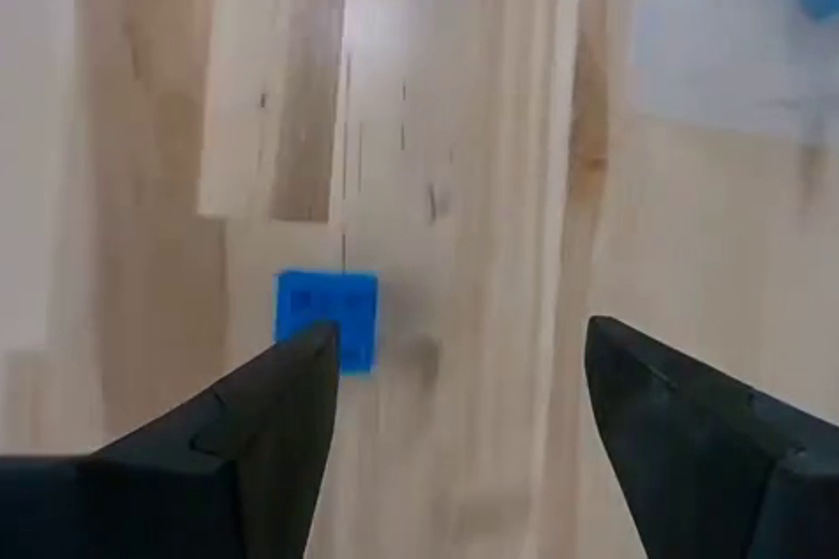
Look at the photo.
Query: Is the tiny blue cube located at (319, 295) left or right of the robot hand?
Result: left
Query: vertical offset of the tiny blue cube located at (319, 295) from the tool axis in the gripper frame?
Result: 2.7 cm down
